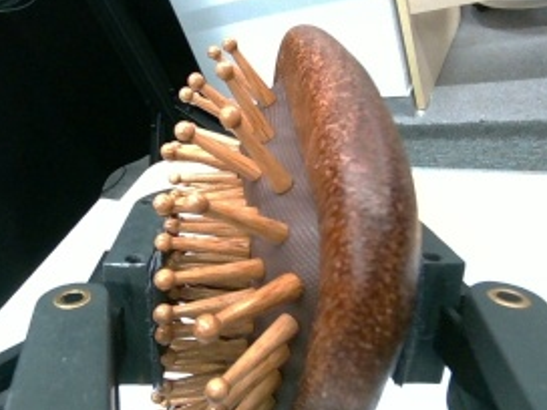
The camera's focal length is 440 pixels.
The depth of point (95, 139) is 4.8 feet.
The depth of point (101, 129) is 4.8 feet.
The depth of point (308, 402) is 0.2 feet.
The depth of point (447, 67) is 5.2 feet.
